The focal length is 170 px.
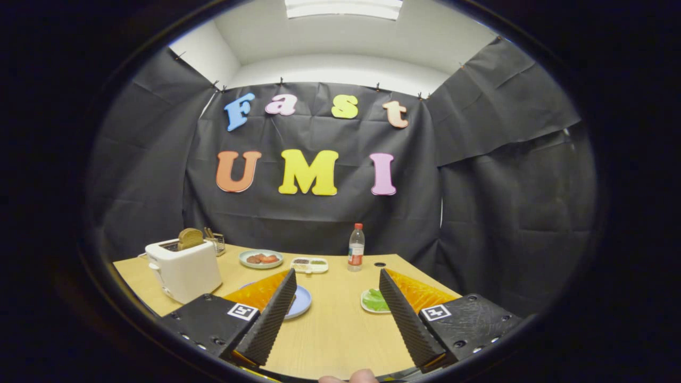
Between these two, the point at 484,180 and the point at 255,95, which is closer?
the point at 484,180

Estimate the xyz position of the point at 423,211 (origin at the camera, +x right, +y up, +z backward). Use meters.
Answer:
(0.541, -0.134, -1.105)

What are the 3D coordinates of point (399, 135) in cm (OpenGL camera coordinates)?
(39.4, 49.5, -113.4)

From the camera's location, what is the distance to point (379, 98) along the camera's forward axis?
3.724 ft

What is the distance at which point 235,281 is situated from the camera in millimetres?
405

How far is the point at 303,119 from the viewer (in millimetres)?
1045

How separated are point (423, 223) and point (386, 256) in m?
0.434

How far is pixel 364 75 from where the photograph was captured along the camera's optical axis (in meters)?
1.121

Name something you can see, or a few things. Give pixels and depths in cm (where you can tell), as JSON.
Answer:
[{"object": "small white divided dish", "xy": [310, 265], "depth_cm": 65.4}, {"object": "small white tray", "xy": [365, 307], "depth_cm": 34.4}, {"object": "white toaster", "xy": [184, 269]}, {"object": "blue plate", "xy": [301, 303], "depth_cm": 34.1}, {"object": "pale round plate", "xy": [260, 258], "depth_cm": 63.1}, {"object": "clear plastic bottle", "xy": [356, 247]}]

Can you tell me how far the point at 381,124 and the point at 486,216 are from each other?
980 mm

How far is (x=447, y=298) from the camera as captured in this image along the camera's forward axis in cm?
7.5

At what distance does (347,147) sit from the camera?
3.582 ft

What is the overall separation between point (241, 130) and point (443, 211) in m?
1.576

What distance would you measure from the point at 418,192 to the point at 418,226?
273 millimetres

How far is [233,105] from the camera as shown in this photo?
0.921m

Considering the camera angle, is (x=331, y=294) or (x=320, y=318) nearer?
(x=320, y=318)

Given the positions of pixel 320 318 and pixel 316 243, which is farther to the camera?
pixel 316 243

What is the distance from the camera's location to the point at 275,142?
3.300 feet
